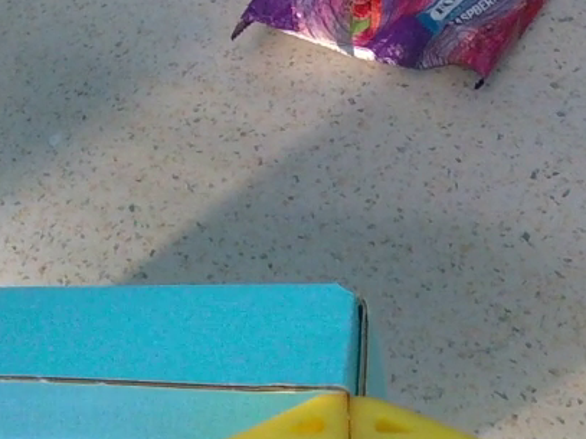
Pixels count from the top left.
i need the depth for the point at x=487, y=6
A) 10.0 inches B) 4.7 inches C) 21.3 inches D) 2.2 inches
A
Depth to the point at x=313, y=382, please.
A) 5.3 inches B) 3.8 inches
B
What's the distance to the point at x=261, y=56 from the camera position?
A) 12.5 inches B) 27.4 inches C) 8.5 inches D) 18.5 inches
A
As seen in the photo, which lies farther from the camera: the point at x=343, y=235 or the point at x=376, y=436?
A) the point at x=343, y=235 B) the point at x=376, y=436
A
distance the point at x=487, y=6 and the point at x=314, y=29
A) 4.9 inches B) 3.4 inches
B
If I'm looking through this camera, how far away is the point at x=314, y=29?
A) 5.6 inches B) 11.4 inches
B
